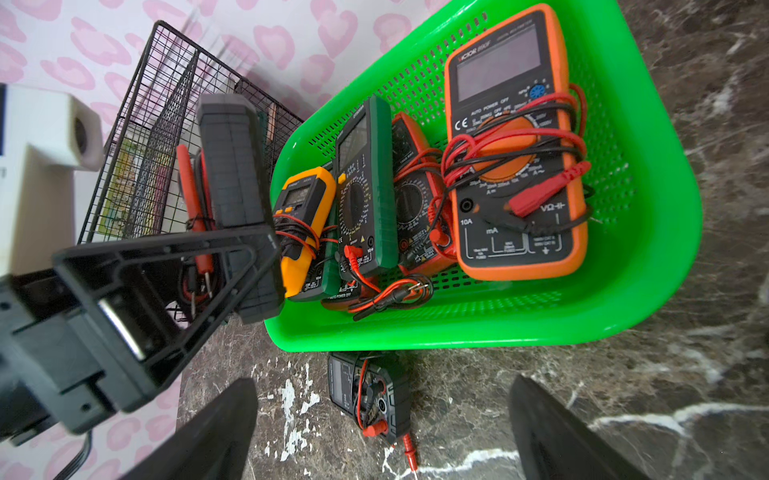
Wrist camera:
Turn this photo upside down. Is the gripper then to the left or right of the orange meter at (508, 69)?
right
Someone facing the camera is told to glance toward the green basket at (580, 307). With 12 o'clock straight ahead, should they glance nearer 3 o'clock or 9 o'clock?
9 o'clock
Should the camera swing left or right to carry the orange meter away from the centre of the view?
left
